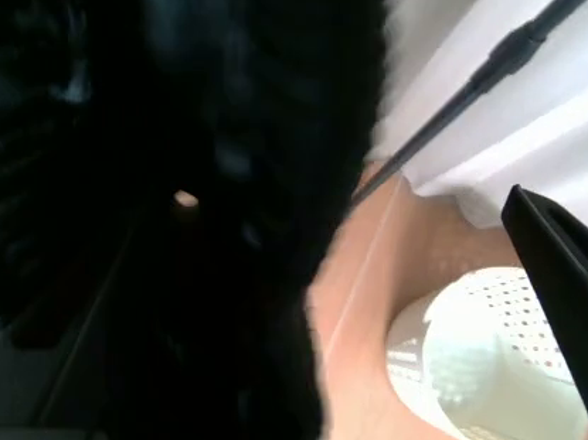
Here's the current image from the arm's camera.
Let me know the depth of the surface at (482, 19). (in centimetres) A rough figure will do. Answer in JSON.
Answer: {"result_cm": 70}
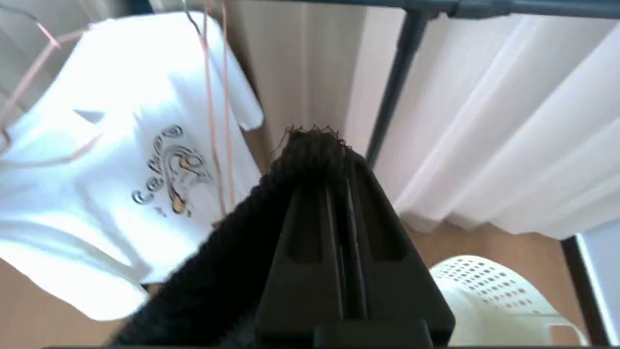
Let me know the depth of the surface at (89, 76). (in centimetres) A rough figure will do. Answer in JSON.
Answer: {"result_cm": 42}
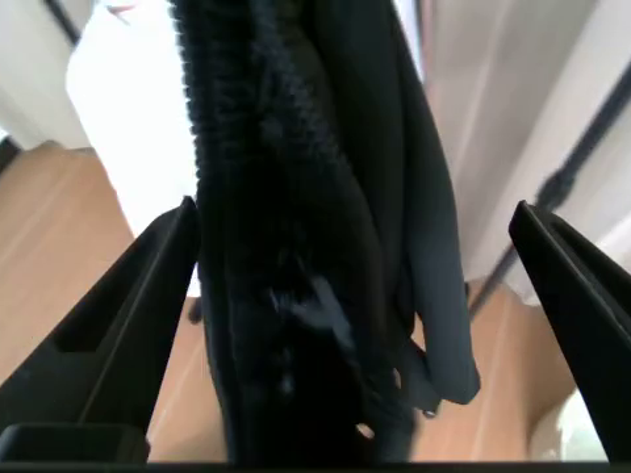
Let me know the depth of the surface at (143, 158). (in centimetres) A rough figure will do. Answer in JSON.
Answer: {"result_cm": 48}
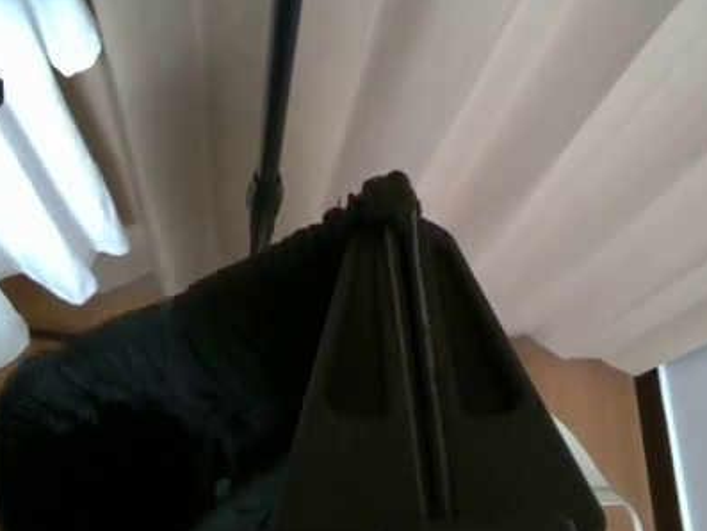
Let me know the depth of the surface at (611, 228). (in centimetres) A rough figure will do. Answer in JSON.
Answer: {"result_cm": 93}
